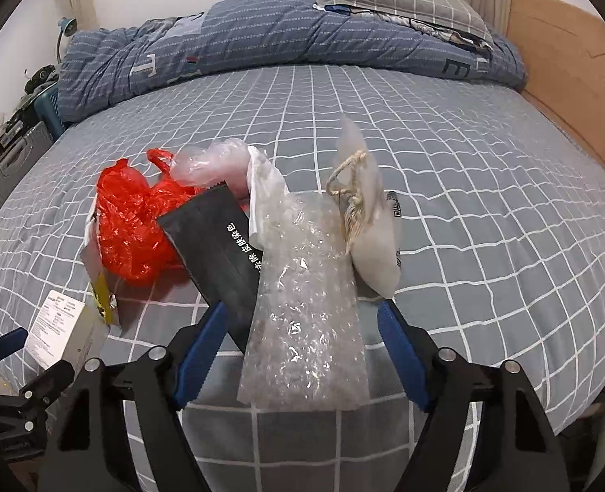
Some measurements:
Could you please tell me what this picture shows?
It shows a bed with a grey checked cover, on which several packaged and bagged items are lying in front of a robotic gripper.

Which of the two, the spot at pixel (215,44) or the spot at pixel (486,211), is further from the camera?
The spot at pixel (215,44)

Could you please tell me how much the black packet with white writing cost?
I'm sorry, but I can't tell its price from the photo.

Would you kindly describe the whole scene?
A bed with a grey cover patterned with white lines fills most of the view, with rolled-up blue bedding at its far end. A red plastic bag, a black packet with white writing, a bubble-wrapped item and a tied pale bag lie together near the middle, and a white box is on the left. Black gripper fingers with blue pads reach in from the bottom.

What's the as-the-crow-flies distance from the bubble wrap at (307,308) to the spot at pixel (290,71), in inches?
28.1 inches

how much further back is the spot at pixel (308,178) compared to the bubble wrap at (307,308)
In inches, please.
5.2 inches

